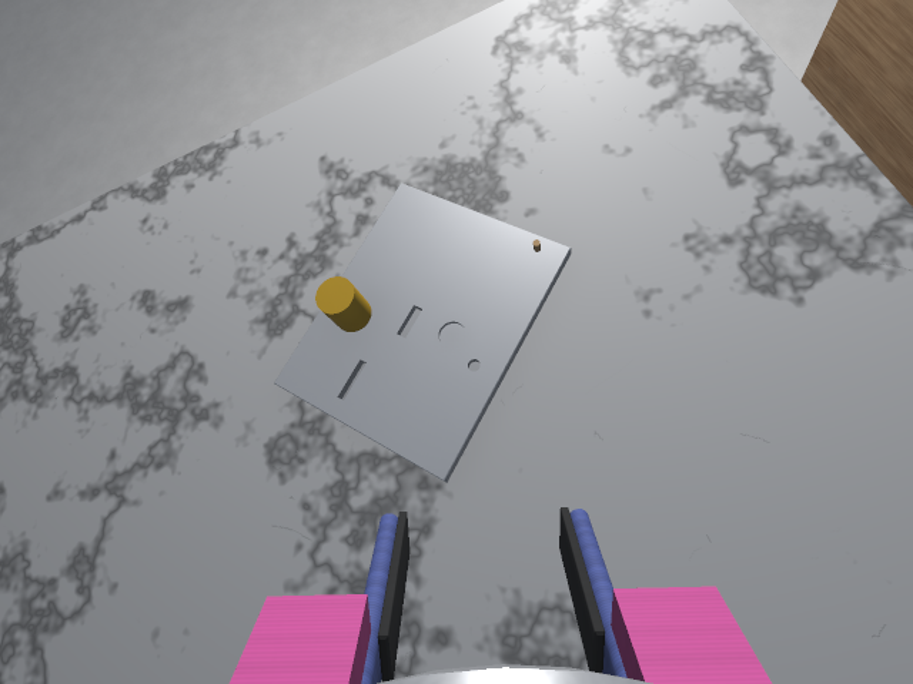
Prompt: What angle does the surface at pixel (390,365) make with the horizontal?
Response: about 0 degrees

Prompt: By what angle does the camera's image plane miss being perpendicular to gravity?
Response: about 23 degrees

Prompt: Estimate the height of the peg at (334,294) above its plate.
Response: about 3 cm

